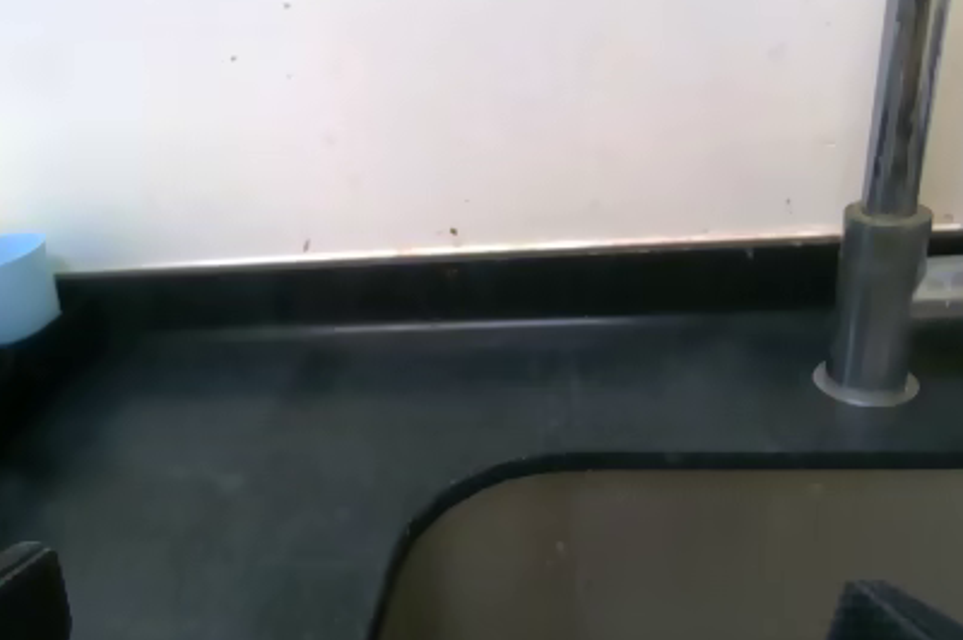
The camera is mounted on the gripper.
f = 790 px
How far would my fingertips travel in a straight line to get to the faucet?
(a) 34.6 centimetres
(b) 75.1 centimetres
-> a
